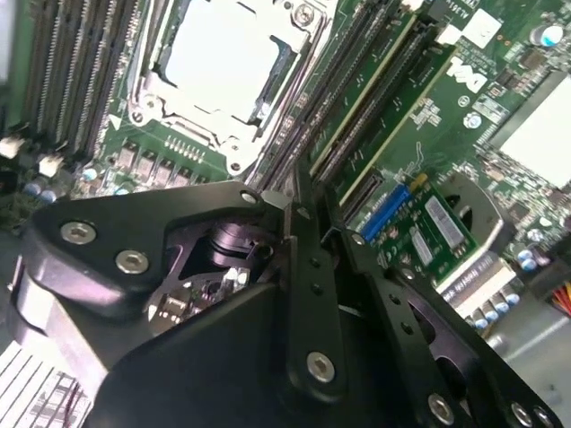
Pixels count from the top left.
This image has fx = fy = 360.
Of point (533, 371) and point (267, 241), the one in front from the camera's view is point (267, 241).
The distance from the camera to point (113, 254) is 7.1 cm.
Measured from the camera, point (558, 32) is 14.9 cm away.
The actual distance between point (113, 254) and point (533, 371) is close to 25.0 cm.
